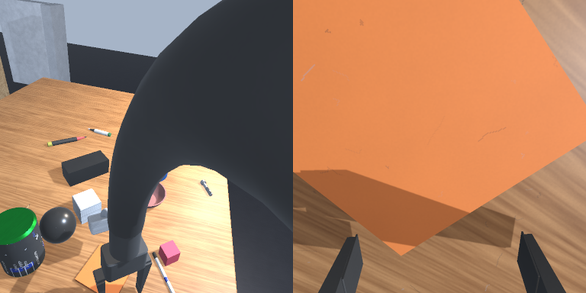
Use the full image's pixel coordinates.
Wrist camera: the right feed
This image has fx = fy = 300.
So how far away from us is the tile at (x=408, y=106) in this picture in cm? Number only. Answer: 8.4
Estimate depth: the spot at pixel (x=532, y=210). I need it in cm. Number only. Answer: 11.3
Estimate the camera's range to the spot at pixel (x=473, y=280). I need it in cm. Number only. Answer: 13.2
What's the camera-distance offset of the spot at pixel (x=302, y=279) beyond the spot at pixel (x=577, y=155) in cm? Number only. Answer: 2.9
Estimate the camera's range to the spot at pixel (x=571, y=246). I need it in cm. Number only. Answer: 12.2
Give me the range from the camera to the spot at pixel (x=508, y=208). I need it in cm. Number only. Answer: 11.2
